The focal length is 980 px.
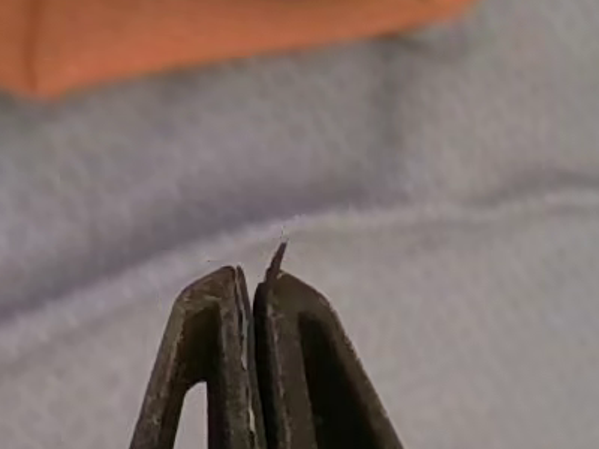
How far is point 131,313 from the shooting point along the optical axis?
254 mm

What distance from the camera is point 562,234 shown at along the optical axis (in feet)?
1.09

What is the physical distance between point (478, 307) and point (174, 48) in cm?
12.9

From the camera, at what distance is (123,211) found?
0.840 feet

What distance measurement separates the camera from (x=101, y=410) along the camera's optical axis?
0.25 m

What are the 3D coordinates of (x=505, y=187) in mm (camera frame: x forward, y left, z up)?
(321, -63, 11)

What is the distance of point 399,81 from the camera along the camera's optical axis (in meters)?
0.30

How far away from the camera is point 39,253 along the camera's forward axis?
244 mm

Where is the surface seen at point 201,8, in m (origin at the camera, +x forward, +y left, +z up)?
(0.250, 0.025, 0.054)

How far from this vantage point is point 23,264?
9.49 inches

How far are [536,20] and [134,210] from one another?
0.499 feet

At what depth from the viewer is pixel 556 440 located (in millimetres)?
330

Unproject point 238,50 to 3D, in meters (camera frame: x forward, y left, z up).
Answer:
(0.261, 0.017, 0.045)

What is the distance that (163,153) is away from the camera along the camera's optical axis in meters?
0.26
